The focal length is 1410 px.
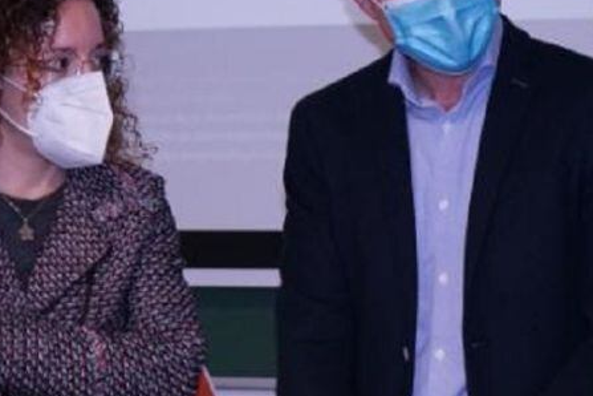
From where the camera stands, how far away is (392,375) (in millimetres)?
1960

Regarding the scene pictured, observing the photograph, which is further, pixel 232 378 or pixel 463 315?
pixel 232 378

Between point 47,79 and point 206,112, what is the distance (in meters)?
1.21

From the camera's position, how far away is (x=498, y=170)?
1.94 meters

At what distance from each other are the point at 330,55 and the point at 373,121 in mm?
1146

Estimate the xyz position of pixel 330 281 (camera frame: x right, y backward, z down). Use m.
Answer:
(0.05, -2.05, 0.12)

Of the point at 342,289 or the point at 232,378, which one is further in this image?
the point at 232,378

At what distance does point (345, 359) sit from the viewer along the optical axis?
2.05 m

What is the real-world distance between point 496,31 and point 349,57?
3.72ft

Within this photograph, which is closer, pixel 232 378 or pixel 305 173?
pixel 305 173

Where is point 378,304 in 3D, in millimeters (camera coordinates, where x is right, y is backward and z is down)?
(116, -1987, 151)

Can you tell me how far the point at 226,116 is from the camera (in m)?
3.27

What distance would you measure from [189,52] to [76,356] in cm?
145

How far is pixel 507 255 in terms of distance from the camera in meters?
1.92

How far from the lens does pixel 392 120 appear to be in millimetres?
2051

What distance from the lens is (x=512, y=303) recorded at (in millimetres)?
1914

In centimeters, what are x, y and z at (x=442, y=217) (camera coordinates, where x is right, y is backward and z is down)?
(21, -198, 3)

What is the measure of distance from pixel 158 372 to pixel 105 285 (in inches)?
5.9

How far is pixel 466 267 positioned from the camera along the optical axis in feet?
6.33

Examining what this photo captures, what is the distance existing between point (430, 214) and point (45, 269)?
55cm

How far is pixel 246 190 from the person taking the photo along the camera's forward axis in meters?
3.26
